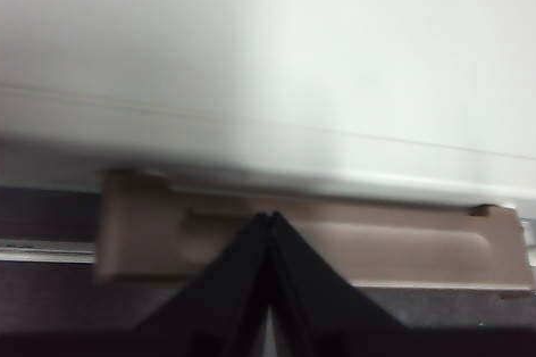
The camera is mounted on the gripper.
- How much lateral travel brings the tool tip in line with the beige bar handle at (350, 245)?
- right 2.2 centimetres
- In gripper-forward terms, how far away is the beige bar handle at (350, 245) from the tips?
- 2.0 centimetres
